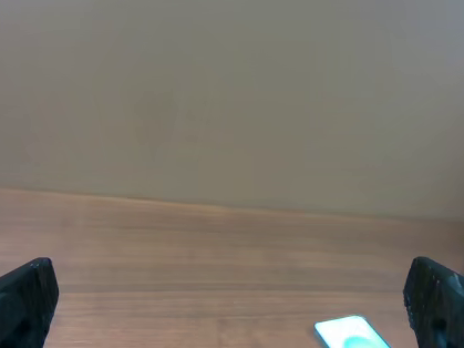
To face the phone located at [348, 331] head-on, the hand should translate 0.128 m right and 0.288 m down.
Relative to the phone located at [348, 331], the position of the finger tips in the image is higher.
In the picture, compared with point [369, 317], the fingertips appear higher.
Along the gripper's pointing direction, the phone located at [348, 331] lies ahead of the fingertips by 0.199 m.
